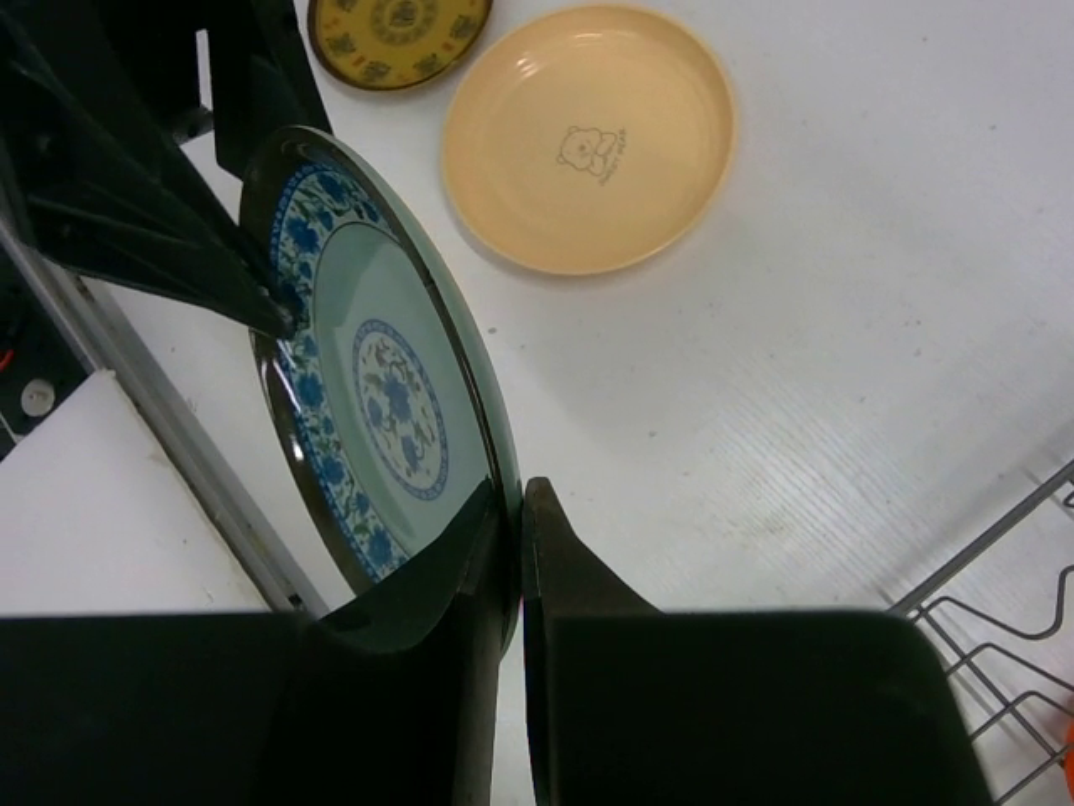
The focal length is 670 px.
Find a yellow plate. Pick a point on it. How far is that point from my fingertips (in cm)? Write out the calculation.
Where the fingertips would meet: at (517, 493), depth ≈ 14.9 cm
Yellow plate: at (591, 130), depth ≈ 46.2 cm
Forward = object depth − fingertip depth = 46.2 − 14.9 = 31.3 cm
Right of the fingertips ≈ 4.1 cm
Down from the fingertips ≈ -21.3 cm
Straight-line distance = √(forward² + right² + down²) = √(31.3² + 4.1² + (-21.3)²) = 38.1 cm
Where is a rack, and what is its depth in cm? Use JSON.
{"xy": [1016, 701], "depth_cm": 36.0}
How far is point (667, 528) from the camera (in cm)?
41.1
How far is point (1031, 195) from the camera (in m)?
0.405
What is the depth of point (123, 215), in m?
0.197
